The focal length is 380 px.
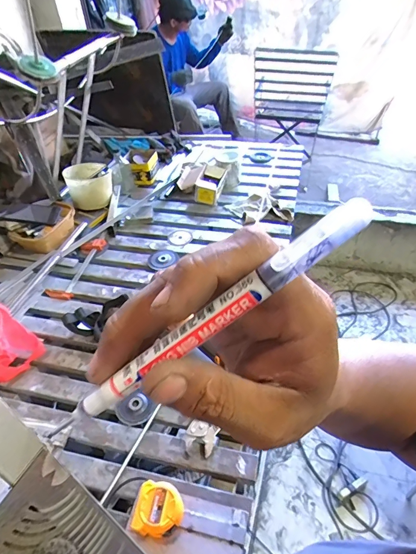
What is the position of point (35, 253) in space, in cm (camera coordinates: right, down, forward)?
(-53.9, -7.5, 118.6)

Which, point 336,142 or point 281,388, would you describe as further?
point 336,142

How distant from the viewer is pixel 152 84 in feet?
5.300

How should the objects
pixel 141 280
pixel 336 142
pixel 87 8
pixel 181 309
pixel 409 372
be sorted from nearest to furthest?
pixel 181 309 → pixel 409 372 → pixel 141 280 → pixel 87 8 → pixel 336 142

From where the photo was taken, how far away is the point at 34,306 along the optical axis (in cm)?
106.7

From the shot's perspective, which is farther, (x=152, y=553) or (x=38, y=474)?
(x=152, y=553)

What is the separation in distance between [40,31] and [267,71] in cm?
115.0

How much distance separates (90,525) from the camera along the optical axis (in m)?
0.200

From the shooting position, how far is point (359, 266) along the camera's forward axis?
2.144 metres

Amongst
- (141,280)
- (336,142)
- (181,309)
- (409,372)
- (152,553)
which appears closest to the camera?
(181,309)

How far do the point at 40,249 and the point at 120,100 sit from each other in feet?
3.088

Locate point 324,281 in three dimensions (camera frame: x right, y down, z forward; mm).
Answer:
(644, 25, 2088)

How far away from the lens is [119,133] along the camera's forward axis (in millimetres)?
1712

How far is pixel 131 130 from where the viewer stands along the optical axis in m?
1.852

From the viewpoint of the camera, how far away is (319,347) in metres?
0.167

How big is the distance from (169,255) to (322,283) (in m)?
1.209

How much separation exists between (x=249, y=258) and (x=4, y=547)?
0.159m

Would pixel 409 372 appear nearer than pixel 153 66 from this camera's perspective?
Yes

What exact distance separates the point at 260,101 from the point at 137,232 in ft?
5.250

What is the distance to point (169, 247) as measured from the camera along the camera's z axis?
1.215 meters

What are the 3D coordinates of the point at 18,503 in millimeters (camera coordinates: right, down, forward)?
(-83, 100, 166)

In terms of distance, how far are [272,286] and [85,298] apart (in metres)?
1.004

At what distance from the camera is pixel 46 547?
0.561ft
